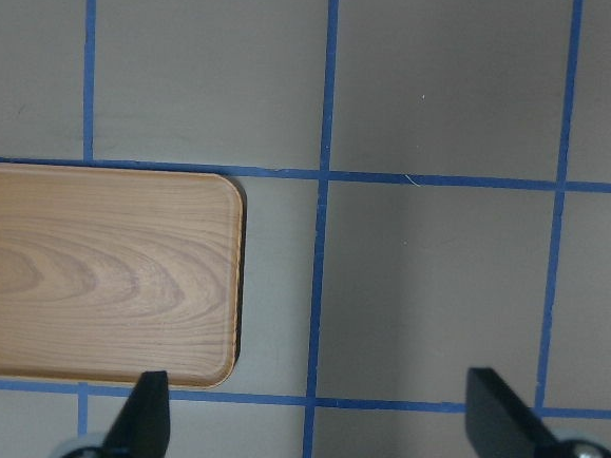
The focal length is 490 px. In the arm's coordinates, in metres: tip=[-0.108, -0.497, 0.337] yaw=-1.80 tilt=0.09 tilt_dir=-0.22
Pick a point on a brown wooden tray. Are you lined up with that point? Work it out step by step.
Brown wooden tray: at (84, 273)
Where the gripper would land: (291, 252)
Error right in the picture: about -0.217 m
Error up in the picture: about -0.018 m
Picture right, in the arm's axes = (cos(yaw), sin(yaw)) = (cos(-1.80), sin(-1.80)) = (-0.227, -0.974)
Picture up, in the arm's axes = (-sin(yaw), cos(yaw)) = (0.974, -0.227)
Move = error right * picture right + error up * picture up = -0.217 * (-0.227, -0.974) + (-0.018) * (0.974, -0.227) = (0.032, 0.215) m
New position = tip + move = (-0.108, -0.497) + (0.032, 0.215) = (-0.076, -0.282) m
Distance to move = sqrt(0.032^2 + 0.215^2) = 0.217 m
Lined up (within 0.02 m)? 0.217 >= 0.02, so no
